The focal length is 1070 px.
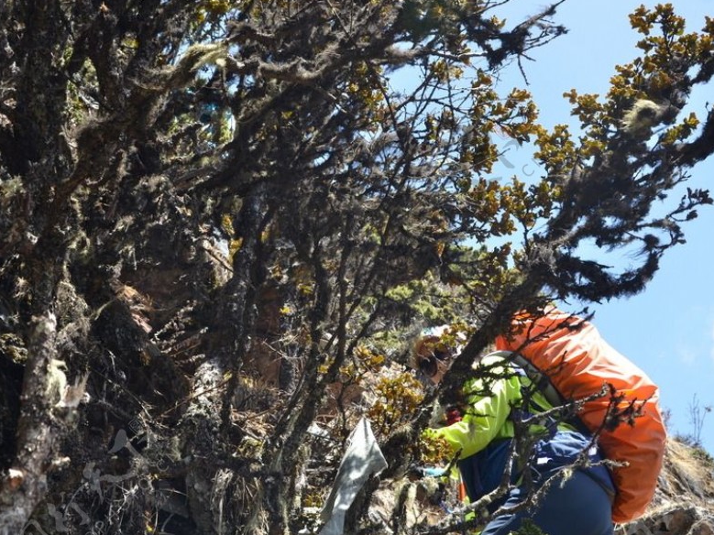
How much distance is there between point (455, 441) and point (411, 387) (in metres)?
0.26

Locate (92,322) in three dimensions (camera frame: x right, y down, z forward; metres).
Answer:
(-1.01, 0.21, 4.06)

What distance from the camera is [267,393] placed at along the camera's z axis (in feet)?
13.4

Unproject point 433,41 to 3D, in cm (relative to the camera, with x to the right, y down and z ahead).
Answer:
(28, -85, 407)

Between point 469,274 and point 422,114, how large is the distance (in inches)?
25.0

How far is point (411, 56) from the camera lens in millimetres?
4041

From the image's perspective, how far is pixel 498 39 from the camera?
157 inches

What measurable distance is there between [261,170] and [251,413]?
947 millimetres

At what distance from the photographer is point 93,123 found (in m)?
3.91

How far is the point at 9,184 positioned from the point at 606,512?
2567 mm

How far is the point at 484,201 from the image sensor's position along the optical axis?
159 inches

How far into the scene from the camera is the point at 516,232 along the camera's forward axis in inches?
158

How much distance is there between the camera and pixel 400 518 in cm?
402

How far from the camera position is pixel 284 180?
4.16 m

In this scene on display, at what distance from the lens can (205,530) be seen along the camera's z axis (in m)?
3.99

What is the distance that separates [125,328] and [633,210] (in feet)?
6.46

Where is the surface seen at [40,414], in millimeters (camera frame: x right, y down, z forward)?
(-1071, 499, 3589)

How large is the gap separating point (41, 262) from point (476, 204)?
1616 mm
